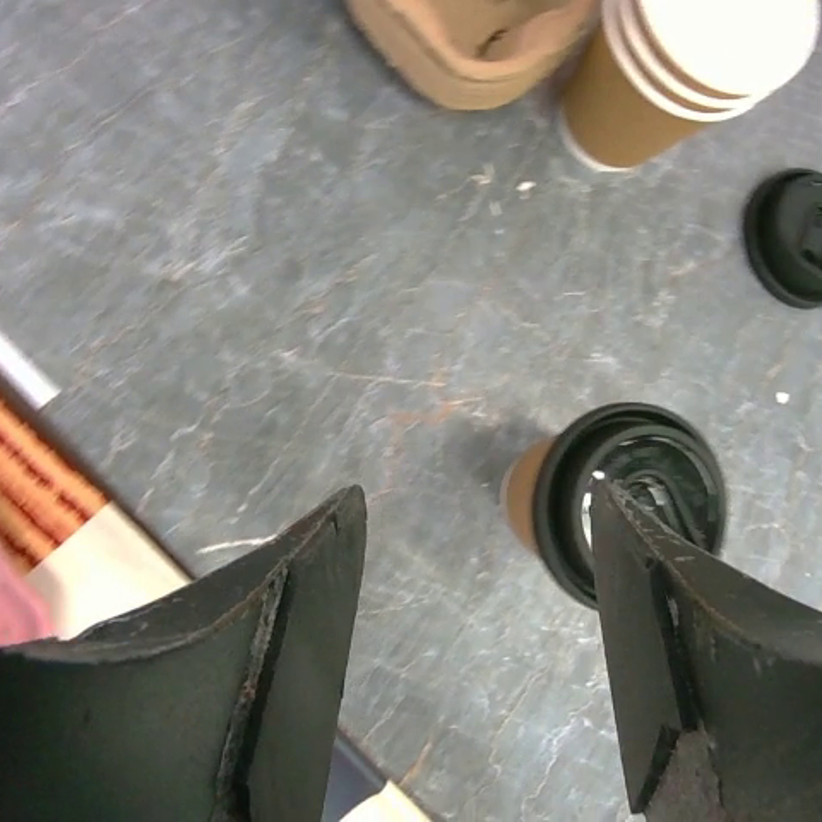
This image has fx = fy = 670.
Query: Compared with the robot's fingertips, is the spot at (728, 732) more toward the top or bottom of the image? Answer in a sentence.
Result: The spot at (728, 732) is nearer the bottom of the image than the robot's fingertips.
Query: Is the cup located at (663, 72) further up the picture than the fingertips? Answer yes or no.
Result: Yes.
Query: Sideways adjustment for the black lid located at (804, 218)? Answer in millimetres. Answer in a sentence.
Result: Lining my fingers up with the black lid located at (804, 218) takes a sideways move of 196 mm to the right.
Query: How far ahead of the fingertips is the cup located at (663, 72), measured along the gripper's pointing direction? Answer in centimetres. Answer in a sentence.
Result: Counting only the direction the gripper points, the cup located at (663, 72) is ahead of the jaw tips by 21 cm.
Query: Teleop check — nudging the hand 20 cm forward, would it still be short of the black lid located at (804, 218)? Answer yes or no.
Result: Yes
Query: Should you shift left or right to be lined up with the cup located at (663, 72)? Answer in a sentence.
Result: In this image, the cup located at (663, 72) sits on the gripper's right.
